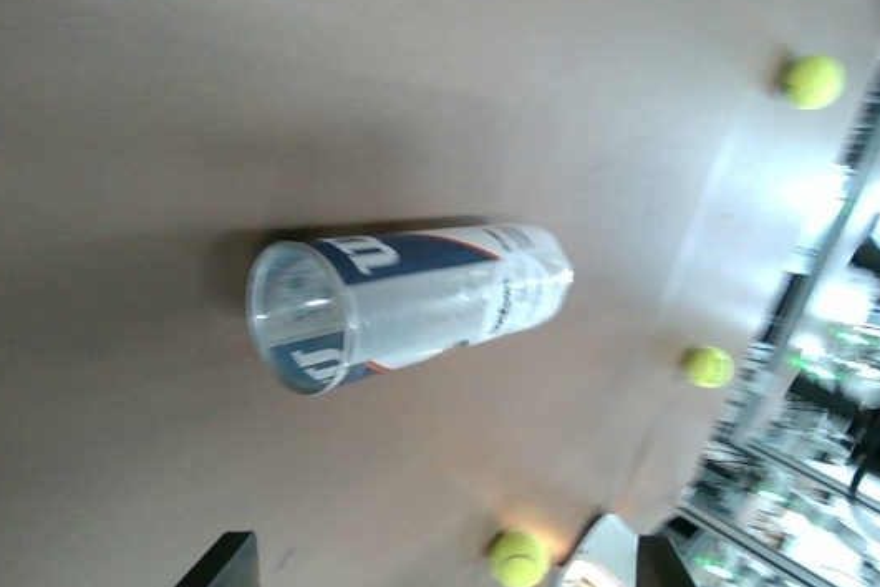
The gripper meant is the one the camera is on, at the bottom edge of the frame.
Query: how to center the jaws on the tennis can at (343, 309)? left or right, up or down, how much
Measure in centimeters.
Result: 5.5 cm left; 6.0 cm up
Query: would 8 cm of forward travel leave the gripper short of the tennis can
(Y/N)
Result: Y
